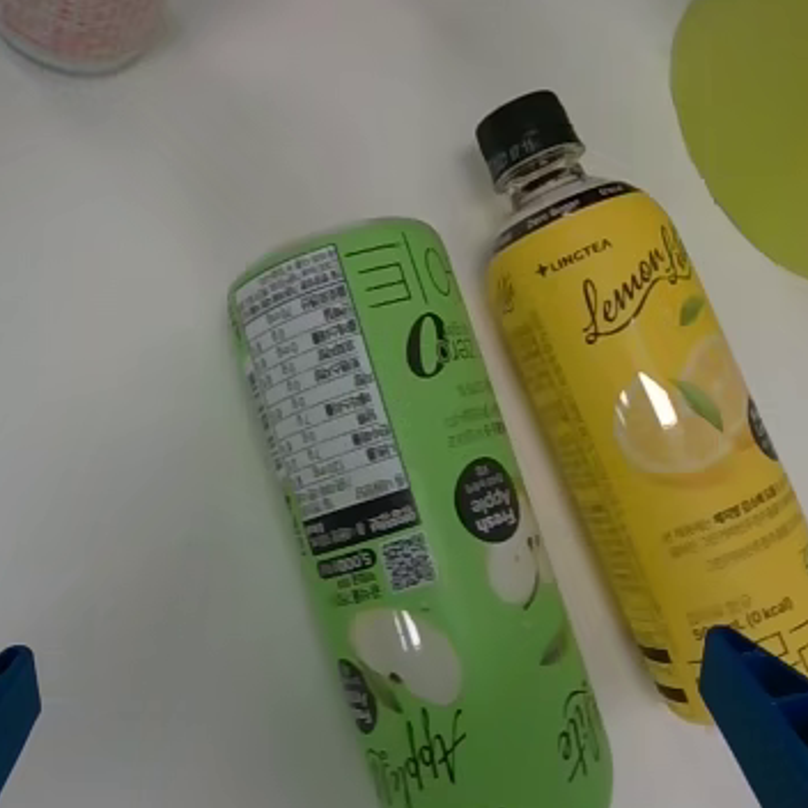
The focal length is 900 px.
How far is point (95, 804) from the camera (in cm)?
22.6
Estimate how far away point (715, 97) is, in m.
0.37
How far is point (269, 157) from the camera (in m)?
0.29
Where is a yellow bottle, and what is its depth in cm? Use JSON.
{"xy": [662, 446], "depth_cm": 26.5}
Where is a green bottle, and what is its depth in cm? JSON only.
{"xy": [407, 549], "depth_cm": 21.7}
